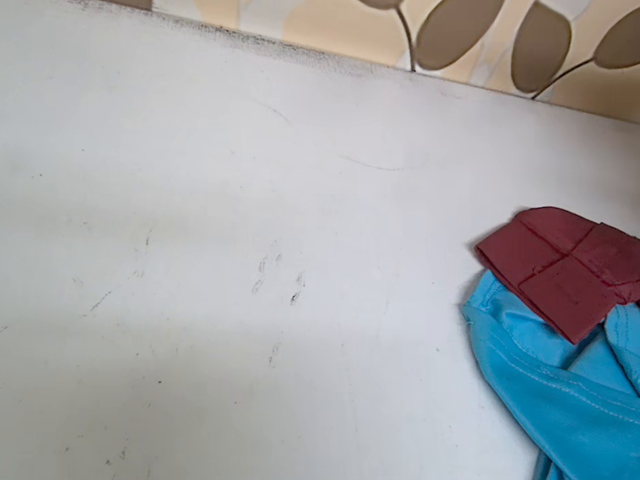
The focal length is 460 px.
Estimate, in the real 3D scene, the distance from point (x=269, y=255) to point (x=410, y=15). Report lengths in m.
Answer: It comes to 0.313 meters.
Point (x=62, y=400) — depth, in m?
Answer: Approximately 0.222 meters.
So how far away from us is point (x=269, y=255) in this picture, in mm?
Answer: Maybe 305 millimeters.
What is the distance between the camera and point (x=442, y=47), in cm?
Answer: Maybe 50.9 centimeters.
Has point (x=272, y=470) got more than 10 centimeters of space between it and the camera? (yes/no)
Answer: Yes
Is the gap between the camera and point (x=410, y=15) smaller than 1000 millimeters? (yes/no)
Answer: Yes
